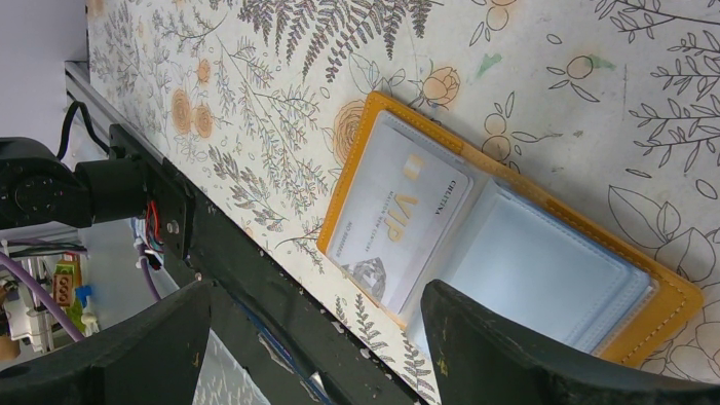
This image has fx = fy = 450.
Does the hand's line of travel pass the pale silver VIP card at a distance of 2.4 cm or less? Answer yes or no. Answer: No
From the fingertips, how far forward (along the gripper axis) is the pale silver VIP card? Round it. Answer: Approximately 7 cm
